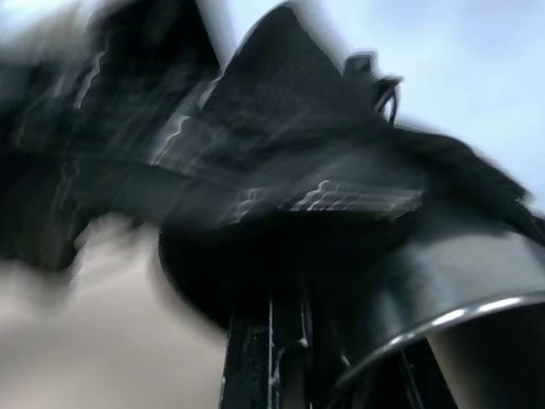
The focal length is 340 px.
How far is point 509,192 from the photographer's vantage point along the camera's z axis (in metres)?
0.069

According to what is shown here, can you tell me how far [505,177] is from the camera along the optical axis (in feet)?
0.249

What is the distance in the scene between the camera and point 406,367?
0.058 meters

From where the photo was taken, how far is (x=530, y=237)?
2.67 inches

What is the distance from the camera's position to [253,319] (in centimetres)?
6.2

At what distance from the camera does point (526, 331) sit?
0.076 meters

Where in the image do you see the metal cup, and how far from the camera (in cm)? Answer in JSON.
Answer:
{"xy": [460, 280], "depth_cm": 6.2}

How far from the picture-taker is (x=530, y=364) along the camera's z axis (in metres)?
0.074
